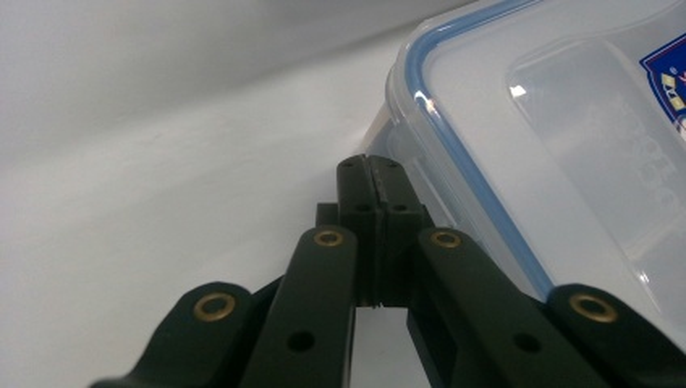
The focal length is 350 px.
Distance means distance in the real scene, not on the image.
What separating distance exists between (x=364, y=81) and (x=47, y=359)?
15.7 cm

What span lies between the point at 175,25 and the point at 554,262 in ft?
0.636

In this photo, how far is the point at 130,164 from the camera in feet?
0.427

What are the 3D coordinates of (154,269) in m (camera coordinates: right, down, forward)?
(-0.065, 0.027, 0.122)

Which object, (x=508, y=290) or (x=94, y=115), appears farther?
(x=94, y=115)

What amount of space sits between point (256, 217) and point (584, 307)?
0.106 m

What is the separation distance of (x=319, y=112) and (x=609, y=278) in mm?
155

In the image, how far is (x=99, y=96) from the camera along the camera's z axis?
0.440ft

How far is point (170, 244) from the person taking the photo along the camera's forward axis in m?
0.125

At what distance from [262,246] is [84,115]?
0.083 meters

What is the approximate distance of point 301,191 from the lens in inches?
5.63

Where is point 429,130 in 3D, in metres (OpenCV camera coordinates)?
(0.031, -0.022, 0.123)

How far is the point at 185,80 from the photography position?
14.4 centimetres

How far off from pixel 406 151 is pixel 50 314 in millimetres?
131

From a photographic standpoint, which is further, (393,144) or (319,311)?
(393,144)

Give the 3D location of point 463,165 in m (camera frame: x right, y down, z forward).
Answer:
(0.045, -0.010, 0.128)

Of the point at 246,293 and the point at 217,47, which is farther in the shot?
the point at 217,47

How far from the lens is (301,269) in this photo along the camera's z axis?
68 millimetres

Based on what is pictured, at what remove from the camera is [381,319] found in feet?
0.445

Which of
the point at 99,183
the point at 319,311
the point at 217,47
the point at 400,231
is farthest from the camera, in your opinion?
the point at 217,47

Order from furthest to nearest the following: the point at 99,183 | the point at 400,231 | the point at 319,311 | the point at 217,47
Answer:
the point at 217,47 → the point at 99,183 → the point at 400,231 → the point at 319,311

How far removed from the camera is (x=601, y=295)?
2.47 inches

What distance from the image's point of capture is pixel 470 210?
0.412 ft
